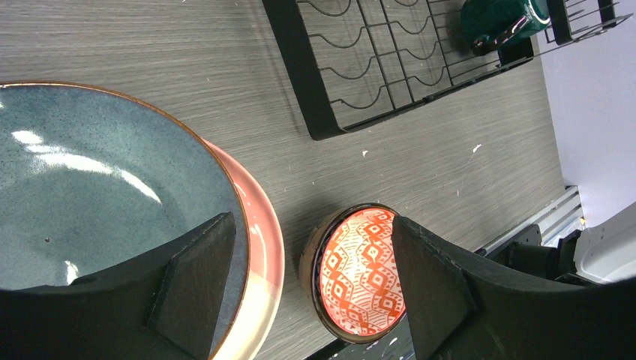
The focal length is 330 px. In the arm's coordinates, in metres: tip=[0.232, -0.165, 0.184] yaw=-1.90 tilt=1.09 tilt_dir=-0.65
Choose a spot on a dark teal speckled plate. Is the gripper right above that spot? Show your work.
Dark teal speckled plate: pixel (115, 180)
Going straight down, the gripper lands at: (244, 221)
Gap right in the image ≈ -0.080 m
Gap up in the image ≈ 0.026 m
Image right, in the arm's axes = (cos(yaw), sin(yaw)) = (cos(-1.90), sin(-1.90)) = (-0.323, -0.946)
Image up, in the arm's axes = (-sin(yaw), cos(yaw)) = (0.946, -0.323)
Move = gap right × image right + gap up × image up = -0.080 × (-0.323, -0.946) + 0.026 × (0.946, -0.323) = (0.050, 0.067) m
New position = tip + move = (0.232, -0.165) + (0.050, 0.067) = (0.282, -0.098) m
Distance to move = √(0.050² + 0.067²) = 0.084 m
Lined up (within 0.02 m)? 0.084 ≥ 0.02, so no
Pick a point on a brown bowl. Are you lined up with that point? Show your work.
Brown bowl: pixel (349, 280)
Going straight down, the gripper lands at: (244, 221)
Gap right in the image ≈ 0.138 m
Gap up in the image ≈ -0.063 m
Image right, in the arm's axes = (cos(yaw), sin(yaw)) = (cos(-1.90), sin(-1.90)) = (-0.323, -0.946)
Image up, in the arm's axes = (-sin(yaw), cos(yaw)) = (0.946, -0.323)
Move = gap right × image right + gap up × image up = 0.138 × (-0.323, -0.946) + (-0.063) × (0.946, -0.323) = (-0.104, -0.110) m
New position = tip + move = (0.232, -0.165) + (-0.104, -0.110) = (0.128, -0.275) m
Distance to move = √((-0.104)² + (-0.110)²) = 0.151 m
Lined up (within 0.02 m)? 0.151 ≥ 0.02, so no
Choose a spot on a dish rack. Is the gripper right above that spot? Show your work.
Dish rack: pixel (378, 56)
Going straight down, the gripper lands at: (244, 221)
Gap right in the image ≈ 0.177 m
Gap up in the image ≈ 0.195 m
Image right, in the arm's axes = (cos(yaw), sin(yaw)) = (cos(-1.90), sin(-1.90)) = (-0.323, -0.946)
Image up, in the arm's axes = (-sin(yaw), cos(yaw)) = (0.946, -0.323)
Move = gap right × image right + gap up × image up = 0.177 × (-0.323, -0.946) + 0.195 × (0.946, -0.323) = (0.127, -0.230) m
New position = tip + move = (0.232, -0.165) + (0.127, -0.230) = (0.359, -0.395) m
Distance to move = √(0.127² + (-0.230)²) = 0.263 m
Lined up (within 0.02 m)? 0.263 ≥ 0.02, so no
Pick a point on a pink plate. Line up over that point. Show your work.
Pink plate: pixel (244, 340)
Going straight down, the gripper lands at: (244, 221)
Gap right in the image ≈ 0.011 m
Gap up in the image ≈ -0.091 m
Image right, in the arm's axes = (cos(yaw), sin(yaw)) = (cos(-1.90), sin(-1.90)) = (-0.323, -0.946)
Image up, in the arm's axes = (-sin(yaw), cos(yaw)) = (0.946, -0.323)
Move = gap right × image right + gap up × image up = 0.011 × (-0.323, -0.946) + (-0.091) × (0.946, -0.323) = (-0.090, 0.019) m
New position = tip + move = (0.232, -0.165) + (-0.090, 0.019) = (0.142, -0.146) m
Distance to move = √((-0.090)² + 0.019²) = 0.092 m
Already lined up (within 0.02 m)? 0.092 ≥ 0.02, so no
